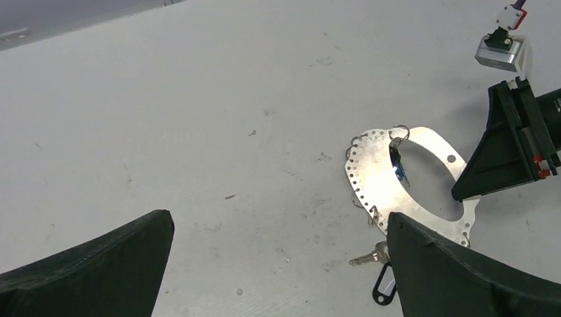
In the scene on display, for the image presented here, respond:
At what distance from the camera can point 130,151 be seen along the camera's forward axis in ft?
1.522

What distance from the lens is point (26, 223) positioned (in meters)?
0.418

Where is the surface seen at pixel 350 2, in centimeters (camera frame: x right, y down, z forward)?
(11.5, -25.4, 59.9)

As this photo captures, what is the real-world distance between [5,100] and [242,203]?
365 mm

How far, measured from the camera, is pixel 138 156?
0.460 meters

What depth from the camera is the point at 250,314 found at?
364 mm

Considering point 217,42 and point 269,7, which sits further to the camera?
point 269,7

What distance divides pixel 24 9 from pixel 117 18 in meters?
0.131

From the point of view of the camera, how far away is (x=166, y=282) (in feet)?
1.253

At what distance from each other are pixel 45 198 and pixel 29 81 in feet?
0.638

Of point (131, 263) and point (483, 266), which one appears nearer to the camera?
point (483, 266)

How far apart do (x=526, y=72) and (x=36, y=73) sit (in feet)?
2.050

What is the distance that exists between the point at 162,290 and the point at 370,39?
448 mm

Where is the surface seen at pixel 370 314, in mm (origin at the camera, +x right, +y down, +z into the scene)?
(92, 160, 362)

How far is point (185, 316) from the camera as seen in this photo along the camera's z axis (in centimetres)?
36.5

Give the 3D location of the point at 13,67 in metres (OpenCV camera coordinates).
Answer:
(-0.383, -0.130, 0.537)

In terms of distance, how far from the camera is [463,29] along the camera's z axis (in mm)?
566

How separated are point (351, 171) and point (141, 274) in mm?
338

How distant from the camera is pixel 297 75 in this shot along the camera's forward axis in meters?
0.523

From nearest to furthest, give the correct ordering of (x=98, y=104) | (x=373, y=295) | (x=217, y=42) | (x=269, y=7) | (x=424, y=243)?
(x=424, y=243)
(x=373, y=295)
(x=98, y=104)
(x=217, y=42)
(x=269, y=7)

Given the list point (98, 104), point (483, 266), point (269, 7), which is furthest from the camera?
point (269, 7)

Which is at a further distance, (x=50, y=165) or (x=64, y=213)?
(x=50, y=165)

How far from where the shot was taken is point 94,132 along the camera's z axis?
479 mm
